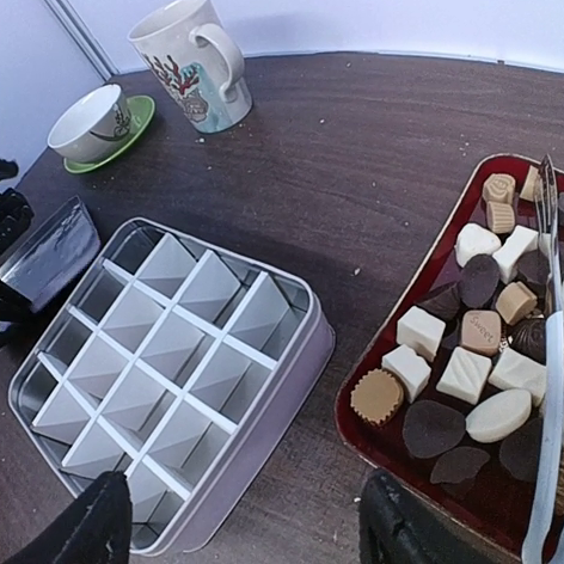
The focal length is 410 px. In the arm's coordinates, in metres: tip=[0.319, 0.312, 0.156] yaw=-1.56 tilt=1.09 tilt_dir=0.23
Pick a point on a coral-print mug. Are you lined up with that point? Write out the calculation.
Coral-print mug: at (181, 40)
Going straight down, the gripper lands at: (342, 509)
Error right in the image ≈ -0.058 m
Error up in the image ≈ 0.363 m
Image right, in the arm's axes = (cos(yaw), sin(yaw)) = (cos(-1.56), sin(-1.56)) = (0.011, -1.000)
Image up, in the arm's axes = (-sin(yaw), cos(yaw)) = (1.000, 0.011)
Move = error right × image right + error up × image up = -0.058 × (0.011, -1.000) + 0.363 × (1.000, 0.011) = (0.362, 0.062) m
Target = tip + move = (0.319, 0.312) + (0.362, 0.062) = (0.681, 0.374) m
Length of the move = √(0.362² + 0.062²) = 0.367 m
Lined up (within 0.02 m)? 0.367 ≥ 0.02, so no
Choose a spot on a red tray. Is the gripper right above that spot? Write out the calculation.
Red tray: at (495, 510)
Going straight down, the gripper lands at: (342, 509)
Error right in the image ≈ 0.086 m
Error up in the image ≈ -0.018 m
Image right, in the arm's axes = (cos(yaw), sin(yaw)) = (cos(-1.56), sin(-1.56)) = (0.011, -1.000)
Image up, in the arm's axes = (-sin(yaw), cos(yaw)) = (1.000, 0.011)
Move = error right × image right + error up × image up = 0.086 × (0.011, -1.000) + (-0.018) × (1.000, 0.011) = (-0.017, -0.086) m
Target = tip + move = (0.319, 0.312) + (-0.017, -0.086) = (0.302, 0.226) m
Length of the move = √((-0.017)² + (-0.086)²) = 0.088 m
Lined up (within 0.02 m)? 0.088 ≥ 0.02, so no
